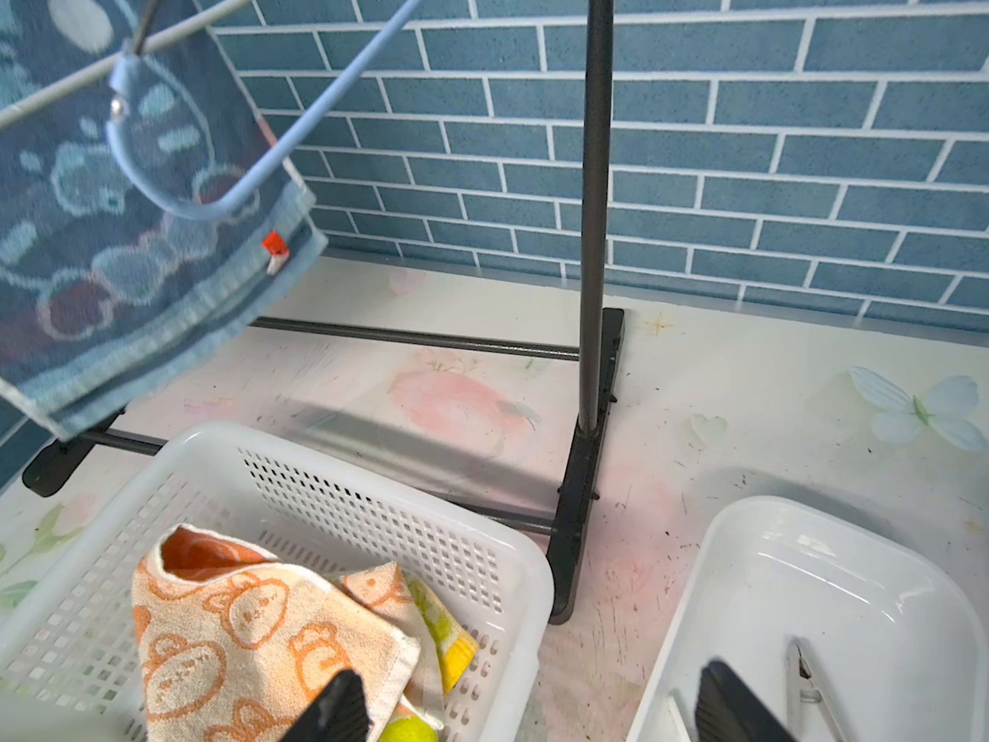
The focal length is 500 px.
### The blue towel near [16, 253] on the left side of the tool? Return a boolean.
true

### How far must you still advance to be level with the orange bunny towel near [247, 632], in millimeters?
around 178 mm

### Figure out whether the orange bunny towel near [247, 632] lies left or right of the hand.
left

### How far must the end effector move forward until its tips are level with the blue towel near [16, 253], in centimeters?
around 27.6 cm

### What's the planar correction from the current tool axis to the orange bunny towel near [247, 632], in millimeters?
left 190 mm; down 200 mm

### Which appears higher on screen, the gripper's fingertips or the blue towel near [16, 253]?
the blue towel near [16, 253]

